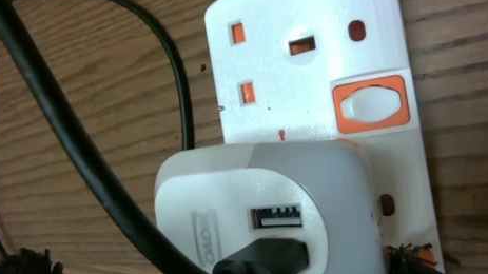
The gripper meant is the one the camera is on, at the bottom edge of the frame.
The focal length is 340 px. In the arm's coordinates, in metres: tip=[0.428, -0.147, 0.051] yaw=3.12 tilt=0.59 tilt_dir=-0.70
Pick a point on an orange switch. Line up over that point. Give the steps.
Orange switch: at (370, 103)
Where the gripper would land: (219, 269)
Gap right in the image ≈ 0.035 m
Gap up in the image ≈ 0.047 m
Image right, in the arm's axes = (cos(yaw), sin(yaw)) = (cos(3.12), sin(3.12)) = (-1.000, 0.022)
Image up, in the arm's axes = (-sin(yaw), cos(yaw)) = (-0.022, -1.000)
Move = gap right × image right + gap up × image up = 0.035 × (-1.000, 0.022) + 0.047 × (-0.022, -1.000) = (-0.036, -0.046) m
New position = tip + move = (0.428, -0.147) + (-0.036, -0.046) = (0.392, -0.193) m
Distance to move = √((-0.036)² + (-0.046)²) = 0.058 m
Lined up before moving (within 0.02 m)? 0.058 ≥ 0.02, so no
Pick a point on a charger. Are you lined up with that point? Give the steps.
Charger: at (62, 114)
Where the gripper would land: (219, 269)
Gap right in the image ≈ -0.007 m
Gap up in the image ≈ 0.043 m
Image right, in the arm's axes = (cos(yaw), sin(yaw)) = (cos(3.12), sin(3.12)) = (-1.000, 0.022)
Image up, in the arm's axes = (-sin(yaw), cos(yaw)) = (-0.022, -1.000)
Move = gap right × image right + gap up × image up = -0.007 × (-1.000, 0.022) + 0.043 × (-0.022, -1.000) = (0.006, -0.043) m
New position = tip + move = (0.428, -0.147) + (0.006, -0.043) = (0.434, -0.190) m
Distance to move = √(0.006² + (-0.043)²) = 0.043 m
Lined up (within 0.02 m)? 0.043 ≥ 0.02, so no
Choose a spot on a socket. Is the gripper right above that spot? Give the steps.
Socket: at (308, 3)
Where the gripper would land: (219, 269)
Gap right in the image ≈ 0.015 m
Gap up in the image ≈ 0.079 m
Image right, in the arm's axes = (cos(yaw), sin(yaw)) = (cos(3.12), sin(3.12)) = (-1.000, 0.022)
Image up, in the arm's axes = (-sin(yaw), cos(yaw)) = (-0.022, -1.000)
Move = gap right × image right + gap up × image up = 0.015 × (-1.000, 0.022) + 0.079 × (-0.022, -1.000) = (-0.017, -0.079) m
New position = tip + move = (0.428, -0.147) + (-0.017, -0.079) = (0.411, -0.226) m
Distance to move = √((-0.017)² + (-0.079)²) = 0.081 m
Lined up (within 0.02 m)? 0.081 ≥ 0.02, so no
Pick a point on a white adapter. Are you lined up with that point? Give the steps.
White adapter: at (338, 209)
Where the gripper would land: (219, 269)
Gap right in the image ≈ 0.032 m
Gap up in the image ≈ 0.021 m
Image right, in the arm's axes = (cos(yaw), sin(yaw)) = (cos(3.12), sin(3.12)) = (-1.000, 0.022)
Image up, in the arm's axes = (-sin(yaw), cos(yaw)) = (-0.022, -1.000)
Move = gap right × image right + gap up × image up = 0.032 × (-1.000, 0.022) + 0.021 × (-0.022, -1.000) = (-0.032, -0.020) m
New position = tip + move = (0.428, -0.147) + (-0.032, -0.020) = (0.396, -0.167) m
Distance to move = √((-0.032)² + (-0.020)²) = 0.038 m
Lined up (within 0.02 m)? 0.038 ≥ 0.02, so no
